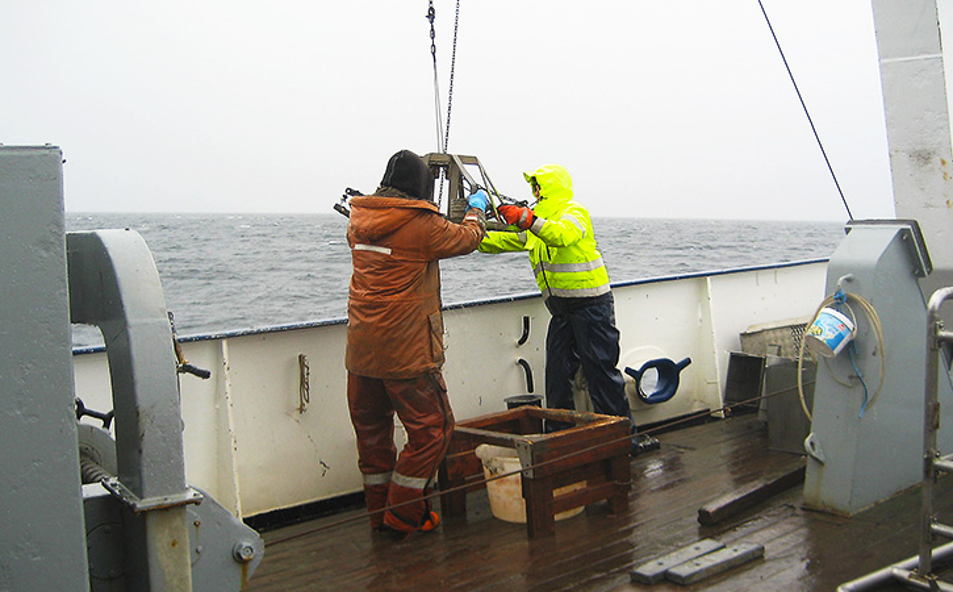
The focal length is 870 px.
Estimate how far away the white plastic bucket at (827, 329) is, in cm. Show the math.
Edge pixels: (844, 313), (816, 355)
Actual size: about 20.9 cm
Apparent size = sqrt((844 - 816)^2 + (355 - 313)^2) = 50 px
Distance from the camera = focal length * actual size / apparent size = 870 * 20.9 / 50 = 363.7 cm
